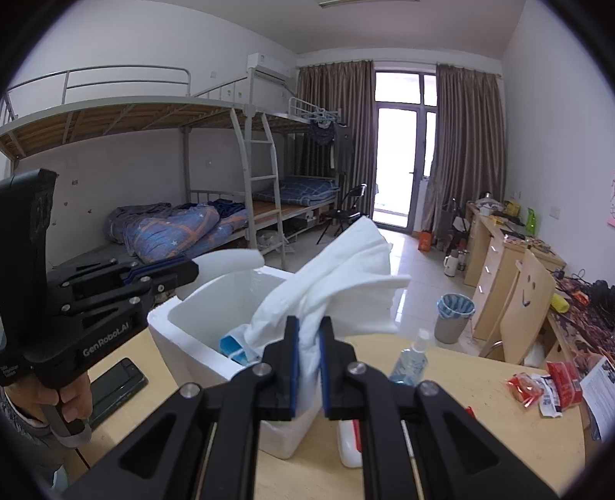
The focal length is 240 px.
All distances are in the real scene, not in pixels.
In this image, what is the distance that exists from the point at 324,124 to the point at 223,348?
2861 millimetres

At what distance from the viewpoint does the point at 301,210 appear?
2769 millimetres

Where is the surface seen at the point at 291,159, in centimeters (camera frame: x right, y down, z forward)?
(-27.8, -157.7, 392.3)

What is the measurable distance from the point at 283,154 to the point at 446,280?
3.08 metres

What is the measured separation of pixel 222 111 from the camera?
159.7 centimetres

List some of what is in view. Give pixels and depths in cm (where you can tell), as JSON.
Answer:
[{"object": "dark phone", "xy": [115, 385]}, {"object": "bunched white cloth", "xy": [346, 266], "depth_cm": 13.1}]

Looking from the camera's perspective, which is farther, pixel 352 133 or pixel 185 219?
pixel 352 133

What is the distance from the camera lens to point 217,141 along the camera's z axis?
2.55 metres

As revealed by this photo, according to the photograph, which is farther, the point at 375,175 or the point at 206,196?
the point at 375,175

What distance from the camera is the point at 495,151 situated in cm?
225.4

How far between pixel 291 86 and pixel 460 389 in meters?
4.32

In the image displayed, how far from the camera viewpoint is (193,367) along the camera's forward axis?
0.17 m

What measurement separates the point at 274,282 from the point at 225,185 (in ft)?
9.43

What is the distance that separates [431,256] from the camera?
2662 mm

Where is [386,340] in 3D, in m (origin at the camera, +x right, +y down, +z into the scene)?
(0.151, 0.170, 0.408)

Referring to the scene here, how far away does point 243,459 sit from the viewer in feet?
0.13

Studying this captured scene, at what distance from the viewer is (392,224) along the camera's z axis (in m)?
3.55

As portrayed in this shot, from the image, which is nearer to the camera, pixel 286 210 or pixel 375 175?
pixel 286 210
